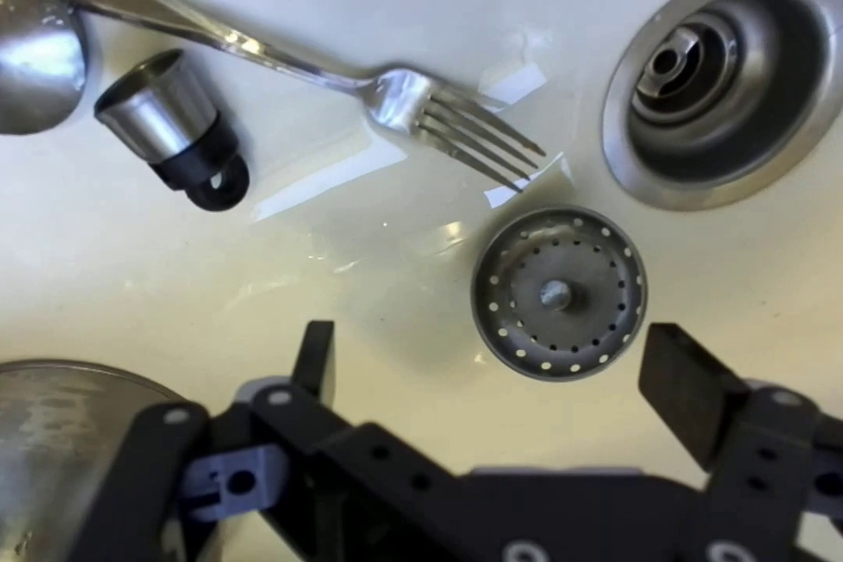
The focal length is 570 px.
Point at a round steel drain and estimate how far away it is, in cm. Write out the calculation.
Pixel: (758, 124)
Edge pixels: (603, 105), (842, 105)
Span in the image = 842 - 603 = 239 px
Actual span ≈ 11.2 cm
Distance from the camera = focal length · actual span / span in the image = 570 · 11.2 / 239 = 26.7 cm
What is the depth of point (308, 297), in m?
0.301
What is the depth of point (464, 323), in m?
0.318
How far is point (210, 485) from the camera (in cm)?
10.8
